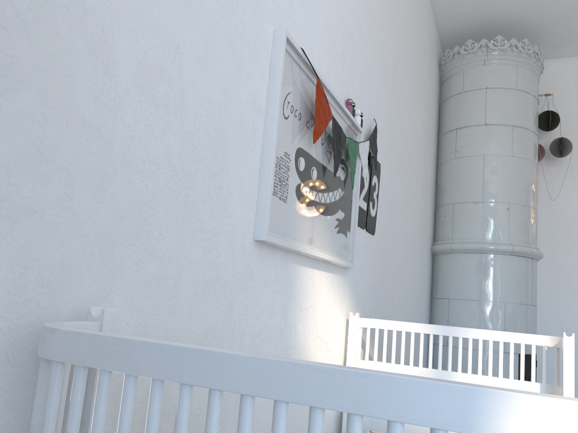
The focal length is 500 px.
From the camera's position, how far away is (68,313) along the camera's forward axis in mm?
628

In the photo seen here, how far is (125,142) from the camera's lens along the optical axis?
715mm

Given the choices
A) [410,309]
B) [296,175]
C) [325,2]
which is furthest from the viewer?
[410,309]

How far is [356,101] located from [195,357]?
1.50m

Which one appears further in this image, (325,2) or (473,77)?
(473,77)

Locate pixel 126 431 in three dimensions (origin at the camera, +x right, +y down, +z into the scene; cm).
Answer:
(-15, 19, 46)

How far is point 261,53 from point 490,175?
2.71m

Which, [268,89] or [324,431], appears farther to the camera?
[324,431]

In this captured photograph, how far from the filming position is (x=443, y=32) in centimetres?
377

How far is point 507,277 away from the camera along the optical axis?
3.28 m

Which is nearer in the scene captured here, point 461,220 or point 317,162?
point 317,162

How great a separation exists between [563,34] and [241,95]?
3.54 metres

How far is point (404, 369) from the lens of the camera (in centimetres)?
169

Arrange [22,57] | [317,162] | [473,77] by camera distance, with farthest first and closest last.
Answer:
[473,77]
[317,162]
[22,57]

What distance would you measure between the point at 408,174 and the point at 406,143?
0.59 ft

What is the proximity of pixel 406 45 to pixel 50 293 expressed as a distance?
2447 millimetres

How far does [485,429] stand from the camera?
1.11 feet

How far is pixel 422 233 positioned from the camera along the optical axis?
10.6 ft

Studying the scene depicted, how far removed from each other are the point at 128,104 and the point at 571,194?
153 inches

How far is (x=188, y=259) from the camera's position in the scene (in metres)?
0.86

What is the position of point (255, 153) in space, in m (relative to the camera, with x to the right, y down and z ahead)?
(-0.07, -0.15, 1.08)

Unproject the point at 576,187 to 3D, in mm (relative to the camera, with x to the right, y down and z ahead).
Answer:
(2171, -251, 3786)

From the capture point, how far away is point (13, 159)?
1.82ft
